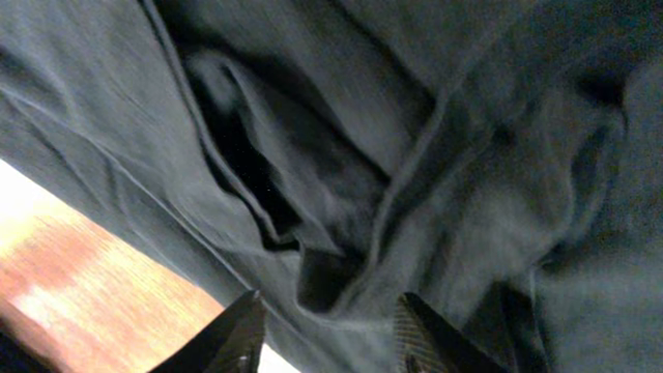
depth from camera for the shirt seen at (415, 155)
12.0 centimeters.
depth from camera for pixel (480, 54)
10.8 centimeters.
depth from camera for pixel (388, 67)
11.5 centimeters.
depth from camera for pixel (236, 351)
7.3 centimeters.
depth from camera for pixel (366, 142)
12.5 centimeters.
depth from camera for pixel (160, 156)
15.5 centimeters.
Compare pixel (279, 92) with pixel (130, 172): which one is closer to the camera?
Pixel (279, 92).
